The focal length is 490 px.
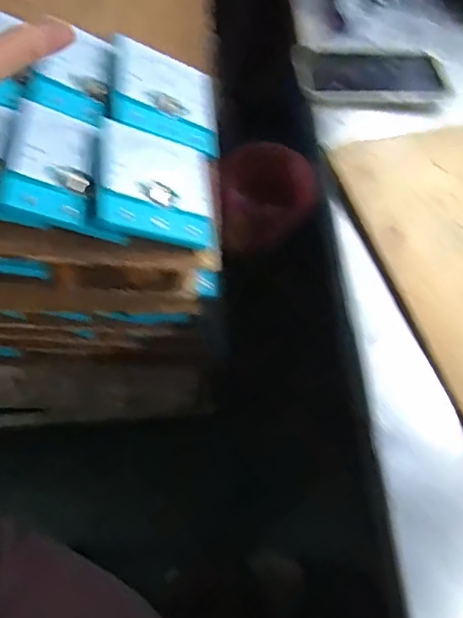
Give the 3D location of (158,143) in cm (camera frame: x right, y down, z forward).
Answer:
(-6.7, -15.2, 45.5)

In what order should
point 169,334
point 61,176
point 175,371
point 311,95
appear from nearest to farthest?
point 61,176, point 311,95, point 169,334, point 175,371

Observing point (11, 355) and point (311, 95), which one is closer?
point (311, 95)

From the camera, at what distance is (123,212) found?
40.2 cm

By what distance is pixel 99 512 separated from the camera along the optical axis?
1062 mm

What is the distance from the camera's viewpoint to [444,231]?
41.3cm

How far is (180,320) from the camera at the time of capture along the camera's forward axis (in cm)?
53.7

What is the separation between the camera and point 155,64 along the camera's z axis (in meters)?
0.49

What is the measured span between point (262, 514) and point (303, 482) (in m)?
0.11

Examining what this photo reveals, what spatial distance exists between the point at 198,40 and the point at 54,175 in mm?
315

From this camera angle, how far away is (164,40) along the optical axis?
59.8cm

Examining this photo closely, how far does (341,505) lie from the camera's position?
1018mm

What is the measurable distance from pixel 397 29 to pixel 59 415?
34.02 inches

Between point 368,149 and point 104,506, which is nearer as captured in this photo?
point 368,149

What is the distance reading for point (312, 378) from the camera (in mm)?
1096

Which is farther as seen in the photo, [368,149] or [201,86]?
[201,86]

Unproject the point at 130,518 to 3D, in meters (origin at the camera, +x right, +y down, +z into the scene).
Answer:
(-0.217, 0.451, 1.067)

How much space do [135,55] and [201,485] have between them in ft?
2.90

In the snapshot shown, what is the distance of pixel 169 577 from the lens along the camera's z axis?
1024mm

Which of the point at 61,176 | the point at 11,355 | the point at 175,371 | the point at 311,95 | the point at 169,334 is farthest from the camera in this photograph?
the point at 175,371

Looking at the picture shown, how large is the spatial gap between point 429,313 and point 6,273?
358 millimetres

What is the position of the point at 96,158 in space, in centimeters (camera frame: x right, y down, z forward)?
(-11.8, -13.2, 43.6)

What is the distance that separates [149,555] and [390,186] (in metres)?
0.93
